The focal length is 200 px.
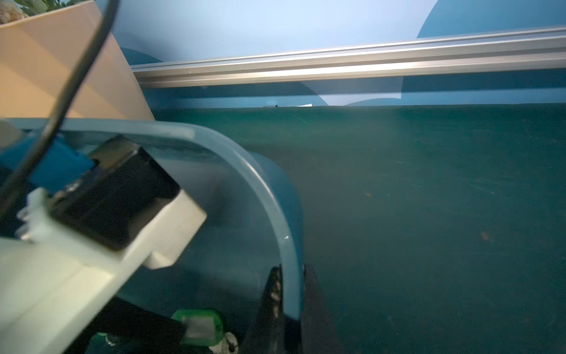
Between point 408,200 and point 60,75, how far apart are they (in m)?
0.37

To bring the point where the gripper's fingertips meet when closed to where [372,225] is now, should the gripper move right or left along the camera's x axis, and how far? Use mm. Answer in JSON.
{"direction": "right", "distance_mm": 84}

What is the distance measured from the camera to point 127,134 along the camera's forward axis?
8.5 cm

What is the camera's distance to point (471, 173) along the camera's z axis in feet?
0.72

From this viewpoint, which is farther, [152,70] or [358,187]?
[152,70]

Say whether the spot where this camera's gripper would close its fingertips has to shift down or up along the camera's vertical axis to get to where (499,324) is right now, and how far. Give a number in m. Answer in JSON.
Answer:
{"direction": "down", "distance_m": 0.047}

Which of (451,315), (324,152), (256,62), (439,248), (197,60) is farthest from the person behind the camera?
(197,60)

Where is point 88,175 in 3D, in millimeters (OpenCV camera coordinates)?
(-61, 1, 62)

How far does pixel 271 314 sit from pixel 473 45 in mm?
346

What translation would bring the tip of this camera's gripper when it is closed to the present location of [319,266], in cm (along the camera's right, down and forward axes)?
(2.9, 2.9, 8.3)

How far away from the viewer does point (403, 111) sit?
0.31 m

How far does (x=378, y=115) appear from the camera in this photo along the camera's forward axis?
1.033ft

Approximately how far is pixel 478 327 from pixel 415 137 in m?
0.20

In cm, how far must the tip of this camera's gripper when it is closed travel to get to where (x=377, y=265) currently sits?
11.2

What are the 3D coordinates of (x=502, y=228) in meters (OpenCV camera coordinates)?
(0.196, 0.048, 0.176)

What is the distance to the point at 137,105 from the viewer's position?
270 millimetres

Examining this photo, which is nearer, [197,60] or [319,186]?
[319,186]

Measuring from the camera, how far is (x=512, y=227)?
175 mm

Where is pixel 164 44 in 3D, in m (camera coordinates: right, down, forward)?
(-0.228, -0.227, 0.383)

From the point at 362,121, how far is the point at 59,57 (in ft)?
1.20

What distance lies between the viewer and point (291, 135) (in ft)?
1.03

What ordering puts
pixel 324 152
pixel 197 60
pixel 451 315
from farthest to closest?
1. pixel 197 60
2. pixel 324 152
3. pixel 451 315

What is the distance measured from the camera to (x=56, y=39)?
0.618 feet

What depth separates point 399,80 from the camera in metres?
0.31

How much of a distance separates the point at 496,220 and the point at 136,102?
0.42 metres

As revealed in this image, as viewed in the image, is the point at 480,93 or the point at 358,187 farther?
the point at 480,93
